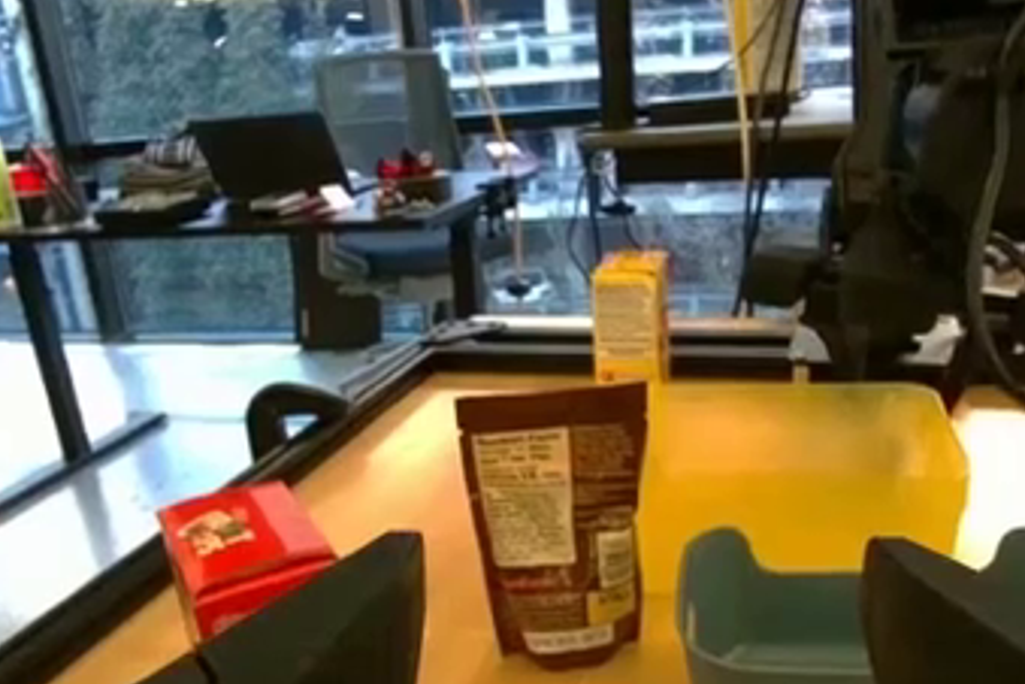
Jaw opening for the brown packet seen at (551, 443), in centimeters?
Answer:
About 6.5cm.
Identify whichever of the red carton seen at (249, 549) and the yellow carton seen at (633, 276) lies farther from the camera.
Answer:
The yellow carton lies farther out.
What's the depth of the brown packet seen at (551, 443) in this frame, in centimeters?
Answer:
That's 40.3cm.
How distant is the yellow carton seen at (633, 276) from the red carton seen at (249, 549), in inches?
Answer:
I get 14.1in.
